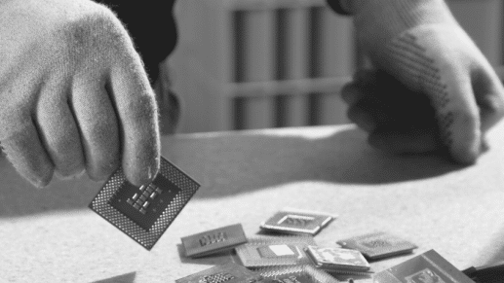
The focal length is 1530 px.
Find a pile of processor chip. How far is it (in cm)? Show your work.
Pixel: (285, 259)
Edges: (176, 281), (414, 247)
Size in pixels = sqrt((414 - 176)**2 + (281 - 247)**2) = 240 px
True size ~ 14.9 cm
Distance = focal length * true size / size in pixels = 1530 * 14.9 / 240 = 95.0 cm
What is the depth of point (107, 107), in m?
0.890
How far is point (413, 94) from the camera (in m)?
1.238
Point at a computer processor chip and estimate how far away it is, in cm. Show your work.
Pixel: (144, 202)
Edges: (99, 215), (200, 187)
Size in pixels = sqrt((200 - 99)**2 + (215 - 187)**2) = 105 px
True size ~ 6.4 cm
Distance = focal length * true size / size in pixels = 1530 * 6.4 / 105 = 93.3 cm
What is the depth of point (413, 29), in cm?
122.4
